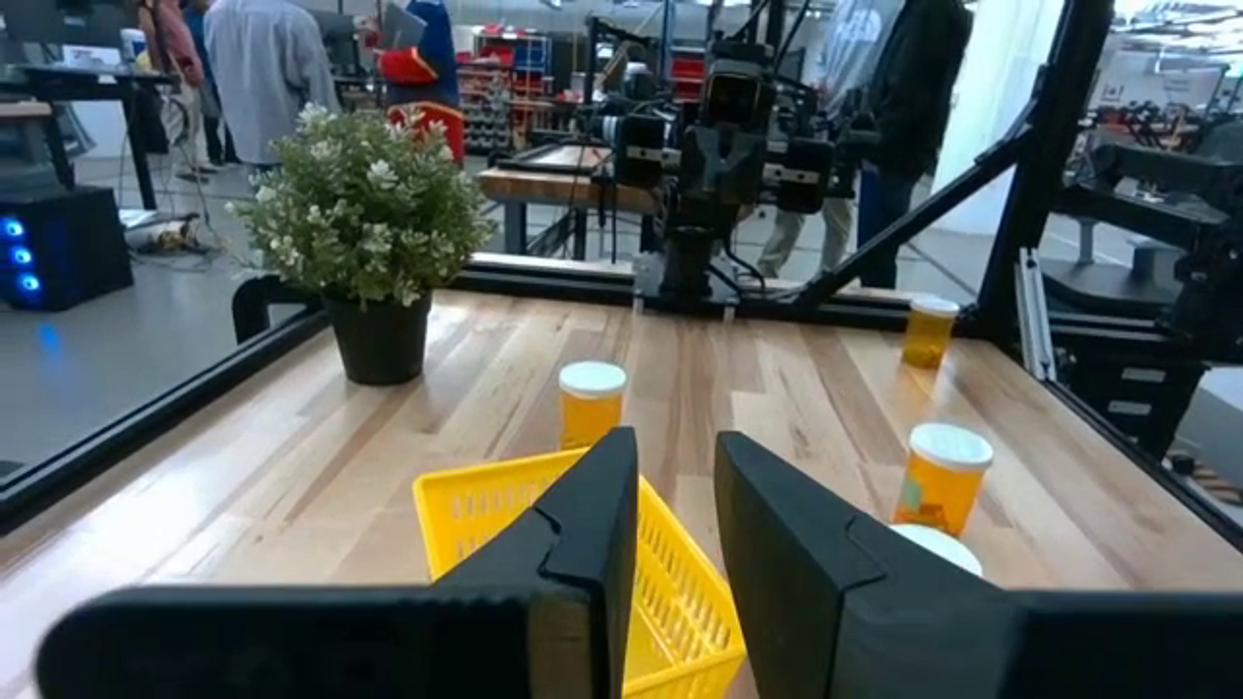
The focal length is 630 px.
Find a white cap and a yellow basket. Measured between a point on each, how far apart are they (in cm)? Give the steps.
White cap: at (593, 379), depth ≈ 41.5 cm
Yellow basket: at (684, 643), depth ≈ 27.9 cm
Difference in the image plane ≈ 12.2 cm
Depth difference = 41.5 - 27.9 = 13.6 cm
Total distance = √(difference in the image plane² + depth difference²) = √(12.2² + 13.6²) = 18.3 cm
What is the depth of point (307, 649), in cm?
3.6
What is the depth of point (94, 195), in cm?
279.6
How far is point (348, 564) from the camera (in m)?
0.33
